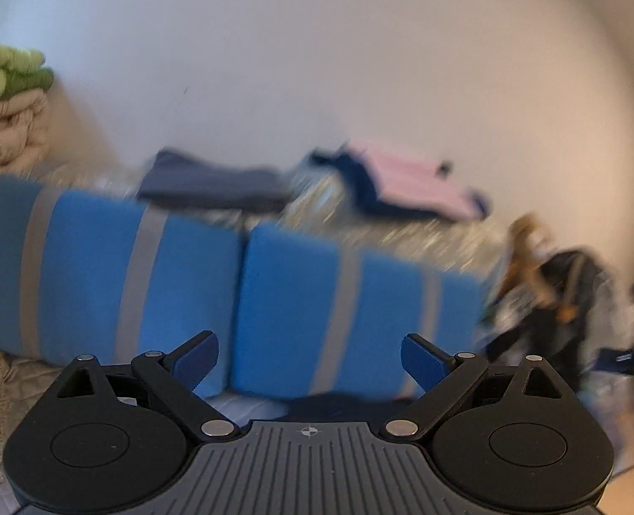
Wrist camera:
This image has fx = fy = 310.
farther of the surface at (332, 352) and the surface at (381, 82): surface at (381, 82)
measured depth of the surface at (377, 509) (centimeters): 4
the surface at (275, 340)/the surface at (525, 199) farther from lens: surface at (525, 199)
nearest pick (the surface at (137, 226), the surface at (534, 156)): surface at (137, 226)
